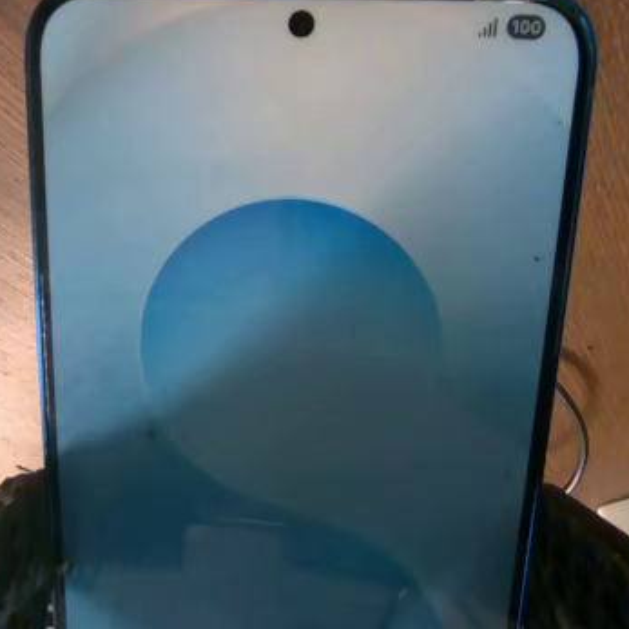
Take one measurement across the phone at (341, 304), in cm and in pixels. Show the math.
Physical size ≈ 7.2 cm
Edges: (38, 304), (564, 304)
Size in pixels = 564 - 38 = 526 px
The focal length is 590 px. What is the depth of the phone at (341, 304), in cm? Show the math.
Depth = focal length * physical size / size in pixels = 590 * 7.2 / 526 = 8.1 cm
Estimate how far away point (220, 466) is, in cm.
8.8
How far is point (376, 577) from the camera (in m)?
0.092
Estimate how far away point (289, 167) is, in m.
0.076
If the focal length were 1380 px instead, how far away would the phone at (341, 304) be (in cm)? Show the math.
Depth = focal length * physical size / size in pixels = 1380 * 7.2 / 526 = 18.9 cm
